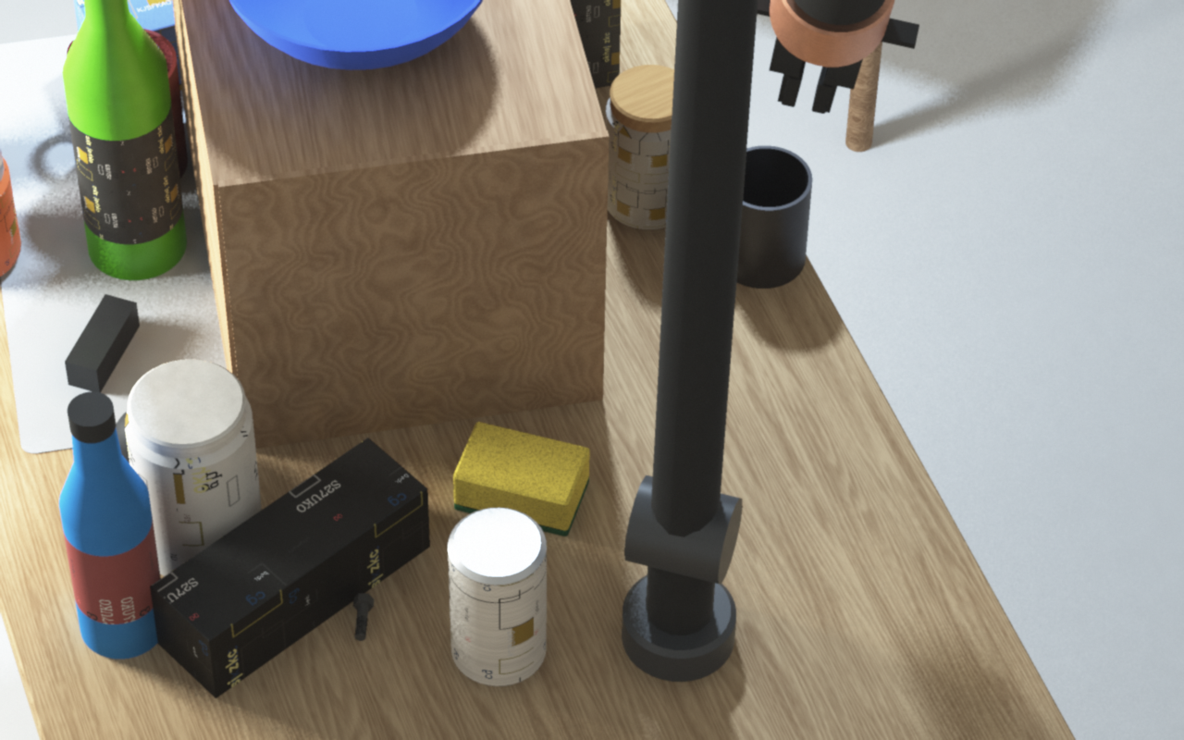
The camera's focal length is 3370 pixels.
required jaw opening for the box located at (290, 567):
0.09 meters
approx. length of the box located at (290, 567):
0.21 meters
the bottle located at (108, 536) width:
0.06 meters
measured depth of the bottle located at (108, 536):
2.24 meters
